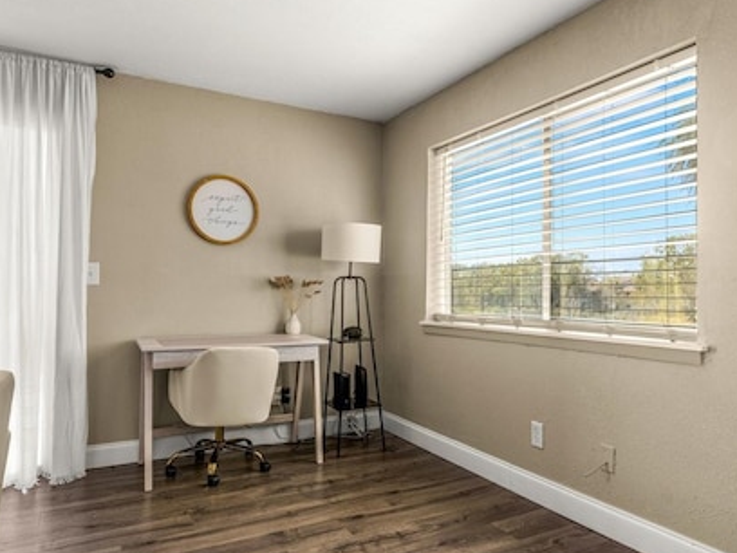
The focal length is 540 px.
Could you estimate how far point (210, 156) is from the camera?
12.2 feet

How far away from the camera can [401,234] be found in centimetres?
406

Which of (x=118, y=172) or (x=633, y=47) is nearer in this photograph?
(x=633, y=47)

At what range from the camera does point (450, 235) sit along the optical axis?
3.65 m

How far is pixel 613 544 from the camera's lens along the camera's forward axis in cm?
227

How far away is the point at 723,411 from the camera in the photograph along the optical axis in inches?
77.3

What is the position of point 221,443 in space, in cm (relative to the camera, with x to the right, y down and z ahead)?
(-87, 99, 320)

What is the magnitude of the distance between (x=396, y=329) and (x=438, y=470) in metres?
1.16

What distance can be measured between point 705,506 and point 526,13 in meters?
2.29

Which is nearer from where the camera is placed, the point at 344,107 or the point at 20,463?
the point at 20,463

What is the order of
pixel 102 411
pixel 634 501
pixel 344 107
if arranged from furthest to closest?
1. pixel 344 107
2. pixel 102 411
3. pixel 634 501

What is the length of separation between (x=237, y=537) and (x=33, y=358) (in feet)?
5.40

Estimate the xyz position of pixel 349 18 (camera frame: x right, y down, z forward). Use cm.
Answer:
(-9, -126, 273)

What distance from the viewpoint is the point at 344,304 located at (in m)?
4.16

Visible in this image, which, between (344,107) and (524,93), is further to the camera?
(344,107)

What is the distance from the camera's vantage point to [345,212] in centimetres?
419

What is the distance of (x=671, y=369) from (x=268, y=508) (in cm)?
197

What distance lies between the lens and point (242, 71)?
134 inches

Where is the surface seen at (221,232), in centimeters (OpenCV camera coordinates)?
(-100, -29, 374)

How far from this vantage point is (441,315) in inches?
143

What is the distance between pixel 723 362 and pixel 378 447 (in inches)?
91.9

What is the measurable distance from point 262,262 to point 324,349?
79 cm

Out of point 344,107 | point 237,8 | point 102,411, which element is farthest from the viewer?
point 344,107
